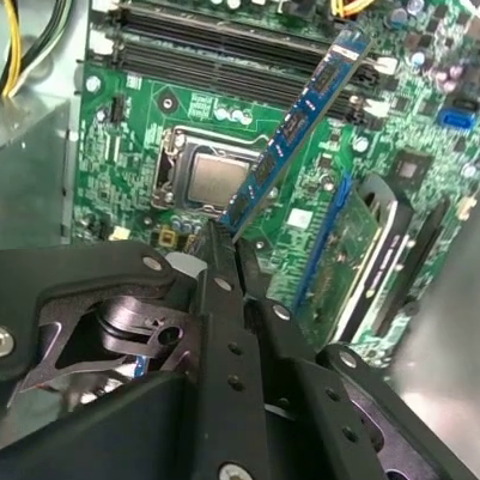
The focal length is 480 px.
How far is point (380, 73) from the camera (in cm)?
23.9
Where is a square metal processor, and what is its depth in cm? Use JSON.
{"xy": [217, 174], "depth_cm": 28.5}
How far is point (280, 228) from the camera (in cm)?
30.7
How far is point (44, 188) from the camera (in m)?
0.27
